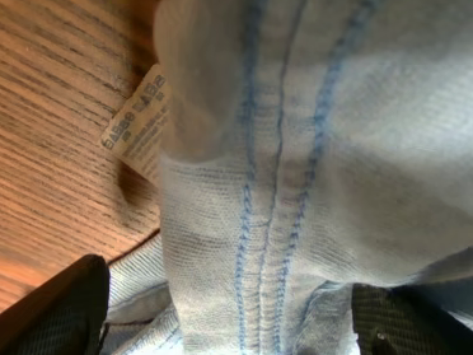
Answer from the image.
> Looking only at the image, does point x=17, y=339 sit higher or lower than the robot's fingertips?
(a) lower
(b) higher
(a) lower
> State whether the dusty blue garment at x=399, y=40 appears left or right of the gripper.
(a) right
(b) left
(a) right
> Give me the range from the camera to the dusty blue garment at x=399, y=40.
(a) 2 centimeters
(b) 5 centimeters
(b) 5 centimeters
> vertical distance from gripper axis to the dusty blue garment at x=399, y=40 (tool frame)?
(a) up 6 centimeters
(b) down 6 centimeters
(a) up 6 centimeters
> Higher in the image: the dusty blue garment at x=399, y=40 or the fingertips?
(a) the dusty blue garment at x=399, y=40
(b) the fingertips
(a) the dusty blue garment at x=399, y=40
